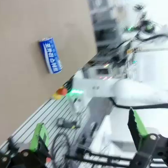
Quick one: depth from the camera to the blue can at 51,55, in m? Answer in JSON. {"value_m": 0.53}
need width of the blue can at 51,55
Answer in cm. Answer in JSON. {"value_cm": 5}
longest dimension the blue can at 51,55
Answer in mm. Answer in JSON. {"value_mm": 133}
